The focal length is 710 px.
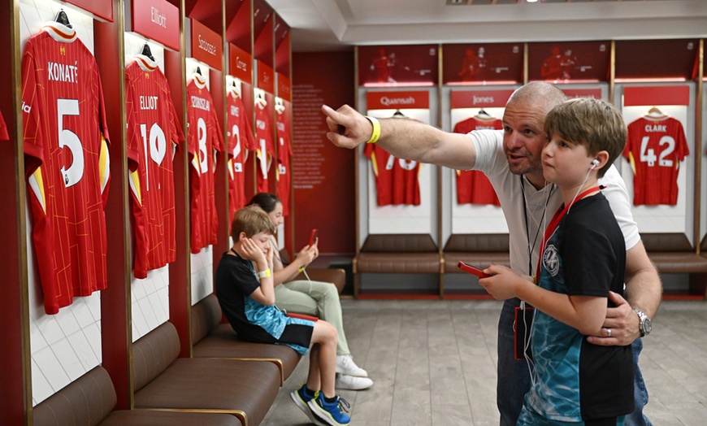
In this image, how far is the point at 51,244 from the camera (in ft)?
8.18

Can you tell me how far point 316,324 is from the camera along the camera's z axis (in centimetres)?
399

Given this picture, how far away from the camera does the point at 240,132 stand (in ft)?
16.4

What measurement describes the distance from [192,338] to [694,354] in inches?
151

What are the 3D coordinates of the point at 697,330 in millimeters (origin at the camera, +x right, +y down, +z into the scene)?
(3020, 1030, 6211)

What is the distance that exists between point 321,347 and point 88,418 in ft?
4.86

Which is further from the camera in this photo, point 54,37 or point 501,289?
point 54,37

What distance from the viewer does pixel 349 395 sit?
14.6ft

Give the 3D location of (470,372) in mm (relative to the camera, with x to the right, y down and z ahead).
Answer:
(815, 1108, 4910)

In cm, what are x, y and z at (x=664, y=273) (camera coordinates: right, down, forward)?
(328, 64, 747)

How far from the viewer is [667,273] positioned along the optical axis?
7.41 meters

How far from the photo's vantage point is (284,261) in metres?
6.14

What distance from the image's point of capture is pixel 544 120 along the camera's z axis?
178cm

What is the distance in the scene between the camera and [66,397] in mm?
2619

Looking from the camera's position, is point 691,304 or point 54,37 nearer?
point 54,37

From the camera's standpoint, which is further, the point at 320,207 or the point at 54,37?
the point at 320,207

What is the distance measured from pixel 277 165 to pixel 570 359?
15.9ft

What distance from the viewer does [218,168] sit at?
457cm

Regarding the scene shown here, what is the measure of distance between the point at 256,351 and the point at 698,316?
15.9ft

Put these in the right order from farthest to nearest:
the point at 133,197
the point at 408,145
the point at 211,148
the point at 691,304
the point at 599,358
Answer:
the point at 691,304
the point at 211,148
the point at 133,197
the point at 408,145
the point at 599,358

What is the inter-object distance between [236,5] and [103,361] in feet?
9.18

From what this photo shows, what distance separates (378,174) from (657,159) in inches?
117

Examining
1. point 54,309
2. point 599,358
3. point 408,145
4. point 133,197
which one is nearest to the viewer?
point 599,358
